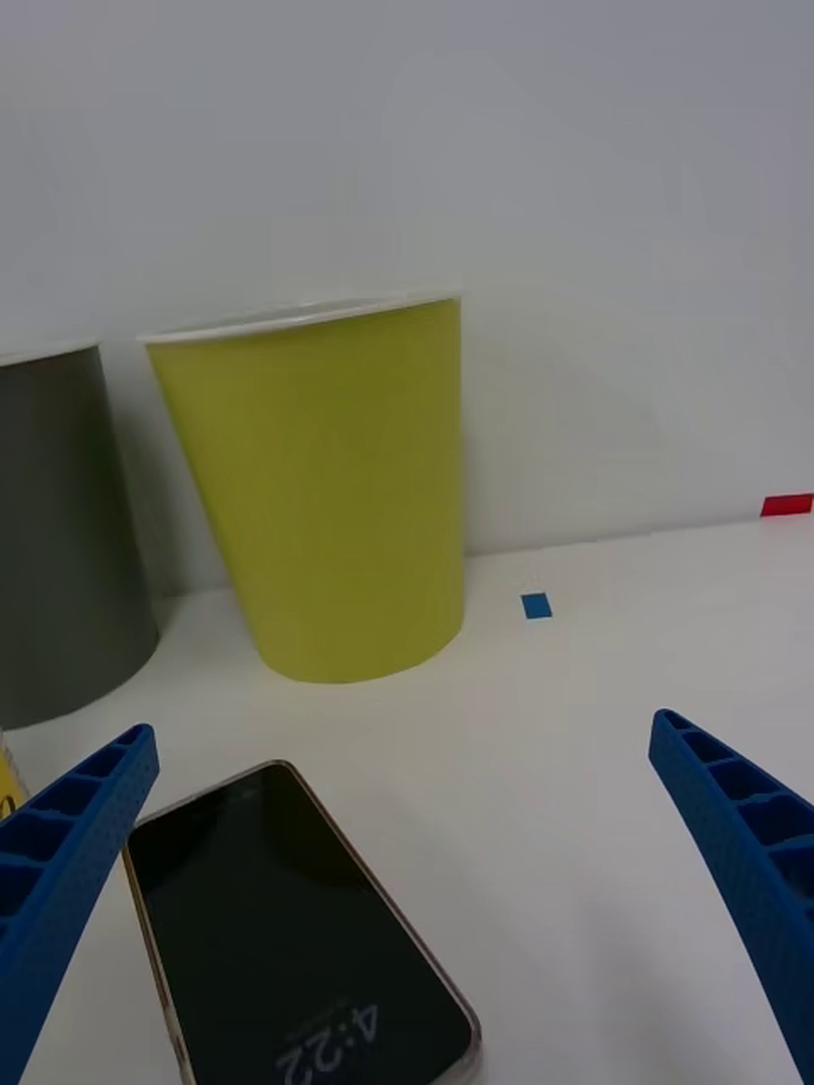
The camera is 25 centimetres above the tabletop.
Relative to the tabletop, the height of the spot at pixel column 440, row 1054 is 4 centimetres.
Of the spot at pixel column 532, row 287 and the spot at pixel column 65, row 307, the spot at pixel column 532, row 287 is lower.
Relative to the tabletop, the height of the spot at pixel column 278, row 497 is 13 centimetres.
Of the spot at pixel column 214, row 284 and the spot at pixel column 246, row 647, the spot at pixel column 246, row 647 is lower.
